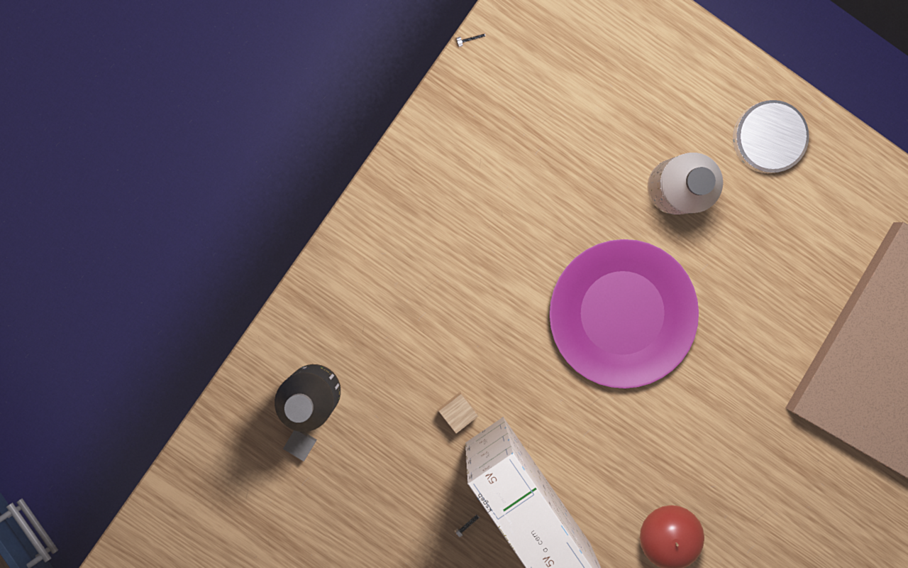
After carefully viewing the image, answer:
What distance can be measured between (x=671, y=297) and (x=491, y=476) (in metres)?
0.41

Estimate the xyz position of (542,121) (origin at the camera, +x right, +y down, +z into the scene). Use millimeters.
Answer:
(106, -194, 1836)

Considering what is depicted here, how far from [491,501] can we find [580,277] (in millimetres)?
383

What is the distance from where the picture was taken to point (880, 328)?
1.80m

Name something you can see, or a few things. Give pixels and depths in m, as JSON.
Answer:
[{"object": "block", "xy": [300, 444], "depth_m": 1.831}]

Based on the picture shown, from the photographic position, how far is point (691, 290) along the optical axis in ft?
5.98

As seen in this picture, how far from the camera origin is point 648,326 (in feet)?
6.04

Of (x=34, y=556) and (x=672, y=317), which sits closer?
(x=672, y=317)

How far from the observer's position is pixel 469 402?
72.74 inches

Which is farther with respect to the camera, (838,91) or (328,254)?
(838,91)

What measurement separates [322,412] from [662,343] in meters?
0.42

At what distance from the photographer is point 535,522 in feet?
5.07

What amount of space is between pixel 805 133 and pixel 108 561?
3.198 ft

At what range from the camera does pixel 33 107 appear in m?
2.51

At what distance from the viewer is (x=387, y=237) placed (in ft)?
6.04

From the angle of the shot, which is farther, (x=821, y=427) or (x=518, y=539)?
(x=821, y=427)

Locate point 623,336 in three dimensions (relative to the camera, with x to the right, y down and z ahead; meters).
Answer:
(0.204, 0.062, 1.841)

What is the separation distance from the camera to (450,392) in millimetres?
1847
